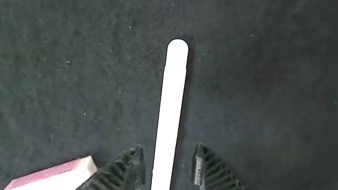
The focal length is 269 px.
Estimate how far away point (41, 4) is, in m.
0.144
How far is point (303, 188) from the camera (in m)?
0.181
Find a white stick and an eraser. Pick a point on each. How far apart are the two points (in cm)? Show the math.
White stick: pixel (167, 141), depth ≈ 16.7 cm
Eraser: pixel (49, 183), depth ≈ 16.9 cm
Offset across the image ≈ 7.8 cm
Depth offset = 16.9 - 16.7 = 0.2 cm
Total distance = √(offset across the image² + depth offset²) = √(7.8² + 0.2²) = 7.8 cm
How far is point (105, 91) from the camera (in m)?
0.158
